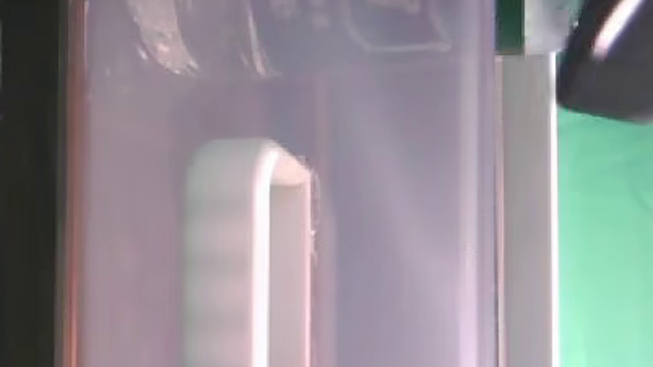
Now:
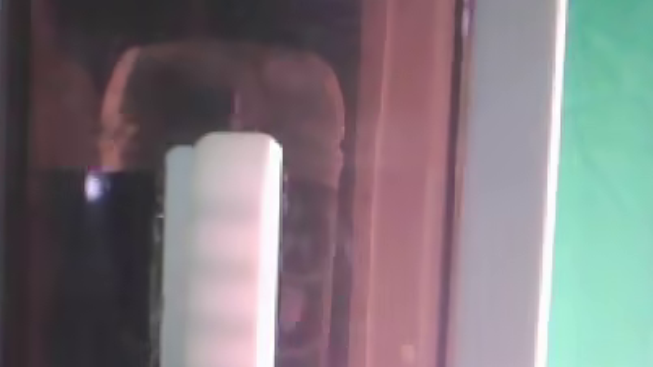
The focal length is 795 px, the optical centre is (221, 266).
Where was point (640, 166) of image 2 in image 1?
out of view
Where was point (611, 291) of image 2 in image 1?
out of view
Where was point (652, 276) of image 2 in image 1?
out of view
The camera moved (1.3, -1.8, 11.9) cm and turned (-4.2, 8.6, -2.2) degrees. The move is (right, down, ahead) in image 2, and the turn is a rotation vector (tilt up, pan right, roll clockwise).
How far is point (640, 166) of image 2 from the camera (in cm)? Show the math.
Same point in image 1: out of view, so can't triangulate
Depth ≈ 32.3 cm
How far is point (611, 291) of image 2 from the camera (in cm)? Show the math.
Same point in image 1: out of view, so can't triangulate
Depth ≈ 32.7 cm
